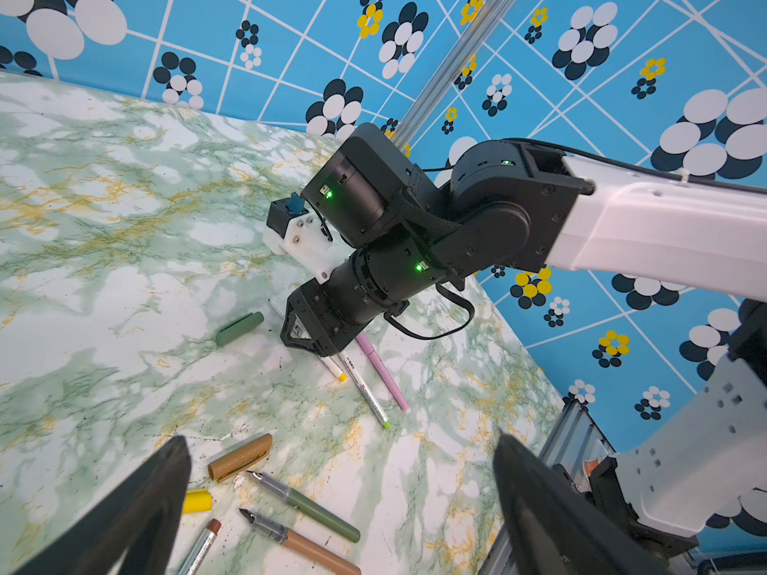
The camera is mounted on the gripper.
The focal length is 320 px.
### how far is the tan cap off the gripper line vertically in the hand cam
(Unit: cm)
About 17.7 centimetres down.

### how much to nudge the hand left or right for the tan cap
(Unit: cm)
For the tan cap: 8.4 centimetres to the left.

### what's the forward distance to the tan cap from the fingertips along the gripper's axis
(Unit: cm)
12.1 centimetres or so.

